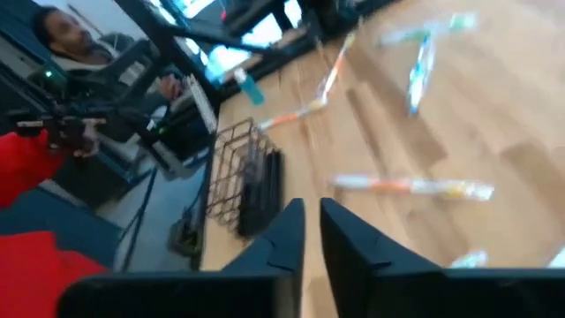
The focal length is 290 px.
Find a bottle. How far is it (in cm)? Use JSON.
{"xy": [250, 88], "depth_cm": 65.7}
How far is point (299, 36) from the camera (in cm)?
75.3
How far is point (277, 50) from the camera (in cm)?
70.9
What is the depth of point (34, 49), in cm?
215.4
